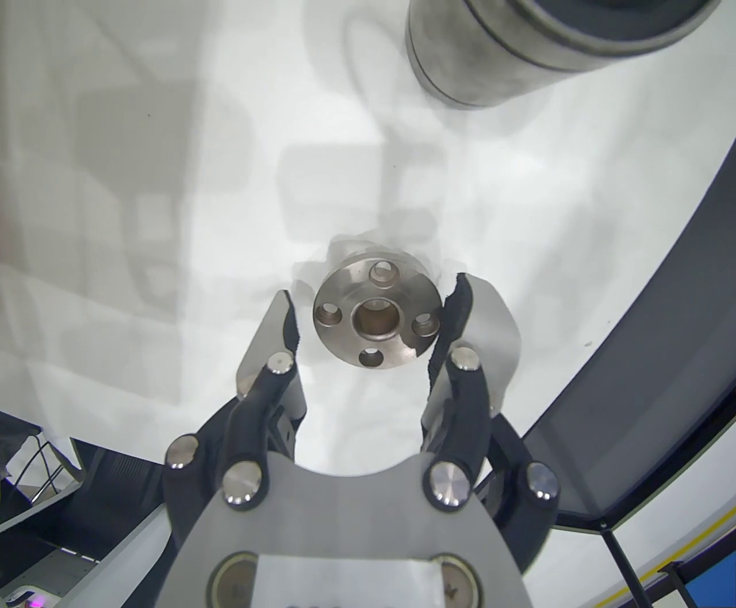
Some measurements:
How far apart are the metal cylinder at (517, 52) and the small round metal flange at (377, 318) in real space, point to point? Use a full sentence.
A straight line from the metal cylinder at (517, 52) to the small round metal flange at (377, 318) would be 3.7 inches long.
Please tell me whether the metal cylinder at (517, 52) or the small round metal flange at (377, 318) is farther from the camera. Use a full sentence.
Of the metal cylinder at (517, 52) and the small round metal flange at (377, 318), the more remote from the camera is the small round metal flange.
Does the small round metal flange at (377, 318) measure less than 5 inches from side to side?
Yes
